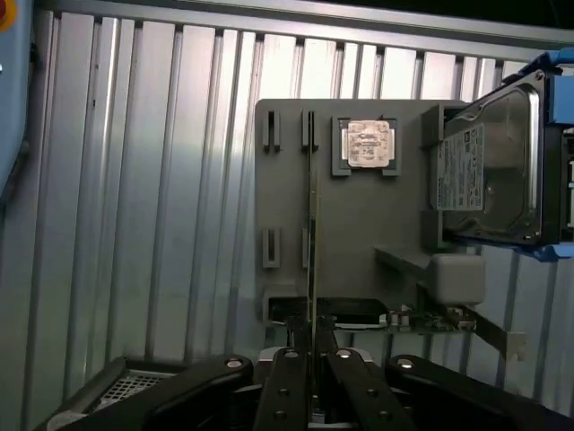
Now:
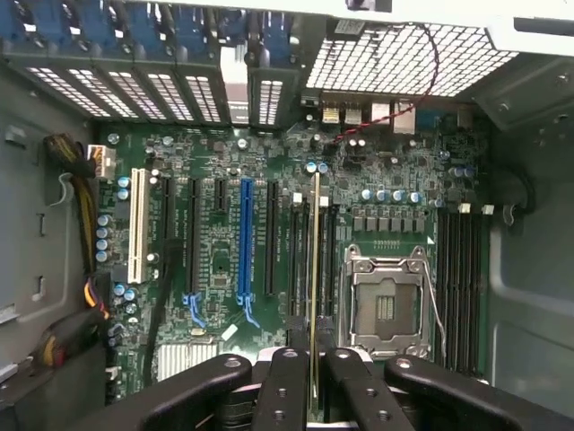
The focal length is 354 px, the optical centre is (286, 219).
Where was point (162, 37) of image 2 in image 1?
out of view
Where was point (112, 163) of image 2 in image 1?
out of view
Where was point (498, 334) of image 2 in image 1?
out of view
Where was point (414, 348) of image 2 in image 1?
out of view
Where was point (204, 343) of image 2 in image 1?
out of view
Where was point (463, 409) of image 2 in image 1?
on the gripper
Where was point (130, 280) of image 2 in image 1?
out of view
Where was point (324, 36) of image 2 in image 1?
out of view
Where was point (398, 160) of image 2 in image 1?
out of view
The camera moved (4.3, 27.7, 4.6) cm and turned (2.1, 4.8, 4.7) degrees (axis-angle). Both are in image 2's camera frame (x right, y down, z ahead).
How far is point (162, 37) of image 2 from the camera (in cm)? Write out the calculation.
In image 1: out of view, so can't triangulate
Estimated depth ≈ 16.8 cm
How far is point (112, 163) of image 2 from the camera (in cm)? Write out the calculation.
In image 1: out of view, so can't triangulate
Estimated depth ≈ 26.6 cm
